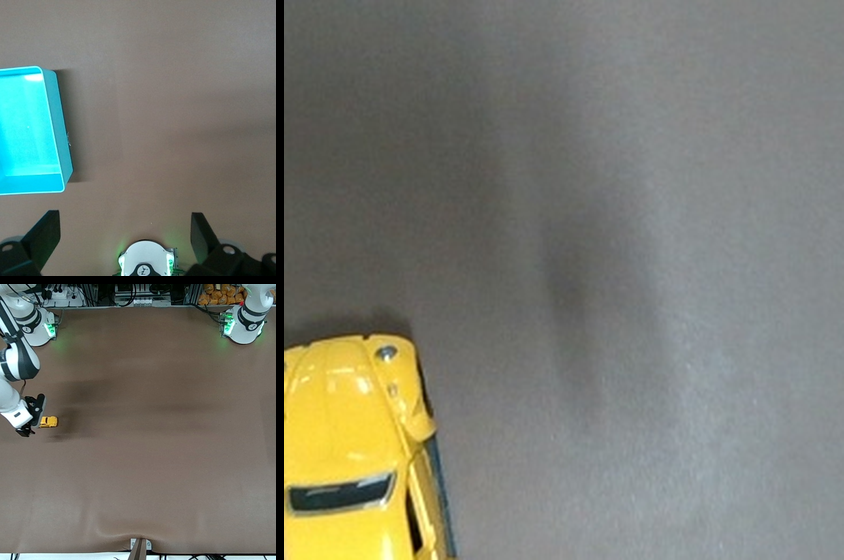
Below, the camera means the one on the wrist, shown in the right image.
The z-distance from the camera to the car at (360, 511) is 0.198 meters.
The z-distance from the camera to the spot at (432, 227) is 0.228 meters.
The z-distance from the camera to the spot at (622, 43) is 0.224 meters.
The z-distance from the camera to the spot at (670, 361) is 0.234 meters.
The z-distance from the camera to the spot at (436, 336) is 0.231 meters.
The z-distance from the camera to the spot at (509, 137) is 0.226 meters.
